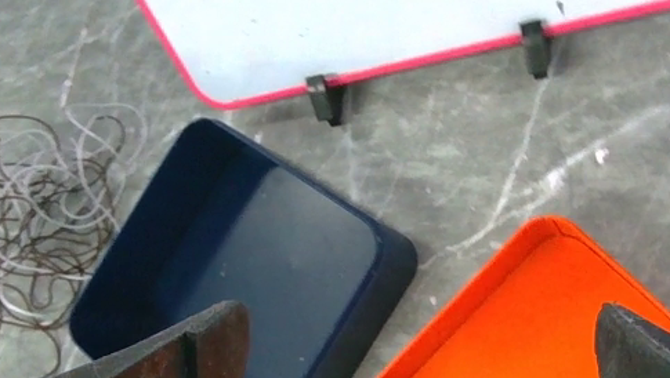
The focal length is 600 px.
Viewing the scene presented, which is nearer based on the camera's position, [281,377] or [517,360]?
[517,360]

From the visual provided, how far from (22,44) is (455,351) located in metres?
0.537

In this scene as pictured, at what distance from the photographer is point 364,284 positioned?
1.149 ft

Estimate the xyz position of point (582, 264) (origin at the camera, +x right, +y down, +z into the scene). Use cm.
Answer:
(14.8, 4.5, 34.0)

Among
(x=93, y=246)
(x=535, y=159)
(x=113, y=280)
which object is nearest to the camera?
(x=535, y=159)

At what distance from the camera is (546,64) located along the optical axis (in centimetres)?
36.2

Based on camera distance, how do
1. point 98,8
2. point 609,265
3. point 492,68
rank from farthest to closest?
1. point 98,8
2. point 492,68
3. point 609,265

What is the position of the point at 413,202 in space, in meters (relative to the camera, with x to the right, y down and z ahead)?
(0.054, 0.009, 0.410)

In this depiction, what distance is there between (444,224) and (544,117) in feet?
0.316

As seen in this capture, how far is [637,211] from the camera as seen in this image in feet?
1.102

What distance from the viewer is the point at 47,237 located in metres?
0.568

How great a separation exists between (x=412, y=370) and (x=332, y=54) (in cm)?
21.8

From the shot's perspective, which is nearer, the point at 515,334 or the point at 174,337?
the point at 174,337

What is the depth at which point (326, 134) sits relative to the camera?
0.460 metres

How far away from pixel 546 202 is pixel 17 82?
53.1 cm

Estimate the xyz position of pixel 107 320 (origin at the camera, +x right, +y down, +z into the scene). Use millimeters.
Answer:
(-165, 98, 469)

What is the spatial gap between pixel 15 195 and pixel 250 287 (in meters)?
0.276

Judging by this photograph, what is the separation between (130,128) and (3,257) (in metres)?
0.168

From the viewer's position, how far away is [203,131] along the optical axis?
0.451 m

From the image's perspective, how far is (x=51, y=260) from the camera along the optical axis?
561 mm

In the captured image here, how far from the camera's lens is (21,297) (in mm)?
568

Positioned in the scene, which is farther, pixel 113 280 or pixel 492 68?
pixel 113 280

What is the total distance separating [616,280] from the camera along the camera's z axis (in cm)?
32.7
